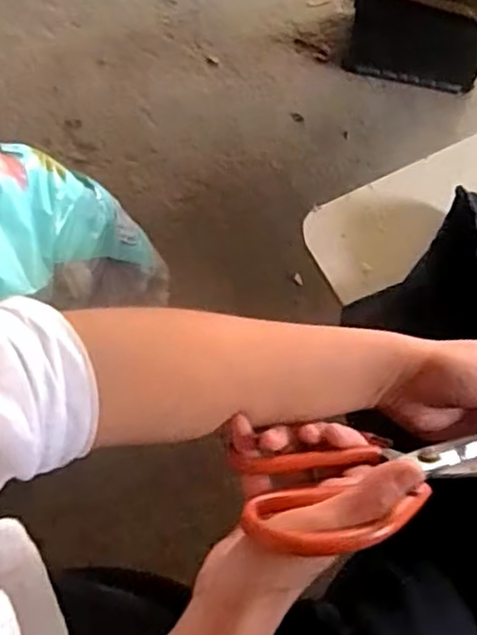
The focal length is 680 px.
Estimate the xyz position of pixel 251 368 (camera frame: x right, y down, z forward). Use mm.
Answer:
(9, 29, 415)

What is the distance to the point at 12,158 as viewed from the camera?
0.792 metres

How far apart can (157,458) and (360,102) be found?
25.74 inches

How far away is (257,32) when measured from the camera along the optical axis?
3.822 ft

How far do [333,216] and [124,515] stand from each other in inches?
22.78

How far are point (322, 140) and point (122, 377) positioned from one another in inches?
30.97

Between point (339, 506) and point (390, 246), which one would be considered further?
point (390, 246)

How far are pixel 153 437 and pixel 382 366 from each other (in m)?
0.148

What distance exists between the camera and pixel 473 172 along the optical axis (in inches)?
21.86

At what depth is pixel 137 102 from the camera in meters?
1.130

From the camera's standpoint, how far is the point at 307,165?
107.4cm

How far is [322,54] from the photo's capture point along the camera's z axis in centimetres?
114.1

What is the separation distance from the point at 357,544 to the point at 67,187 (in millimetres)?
629

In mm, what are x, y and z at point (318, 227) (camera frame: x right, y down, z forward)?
(67, -76, 549)

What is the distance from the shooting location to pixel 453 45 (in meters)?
0.996

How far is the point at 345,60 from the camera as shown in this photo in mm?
1103

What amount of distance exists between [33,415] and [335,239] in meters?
0.290

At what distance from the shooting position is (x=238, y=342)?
1.366ft

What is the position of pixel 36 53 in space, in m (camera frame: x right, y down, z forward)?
(-0.351, -0.466, 1.166)
